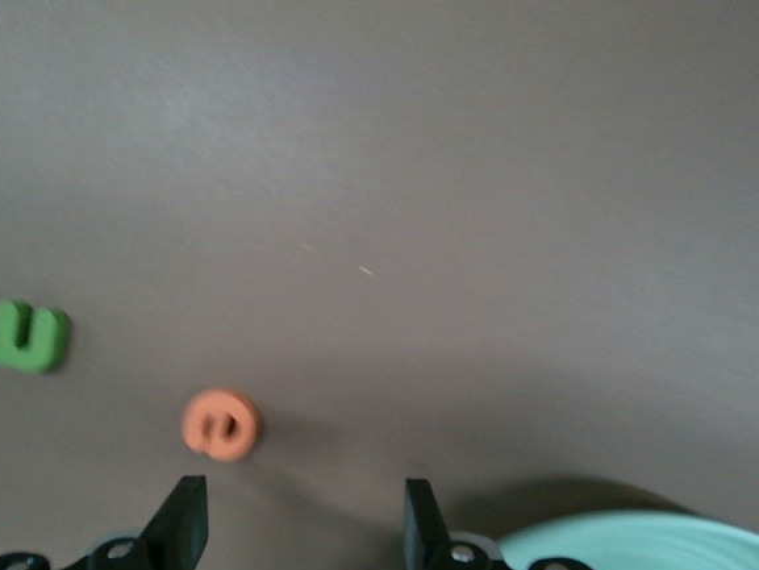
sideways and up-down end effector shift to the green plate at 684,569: right by 13.8 cm; down by 3.6 cm
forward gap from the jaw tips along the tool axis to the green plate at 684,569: 1.8 cm
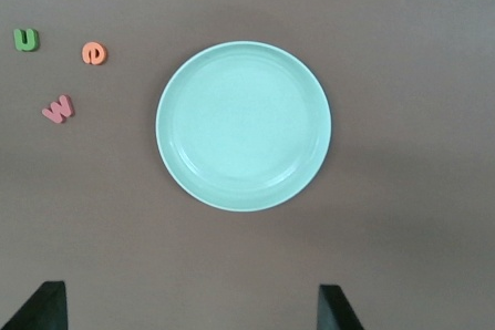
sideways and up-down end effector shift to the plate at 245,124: right by 3.9 cm; up by 3.5 cm
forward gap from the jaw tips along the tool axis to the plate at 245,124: 35.0 cm
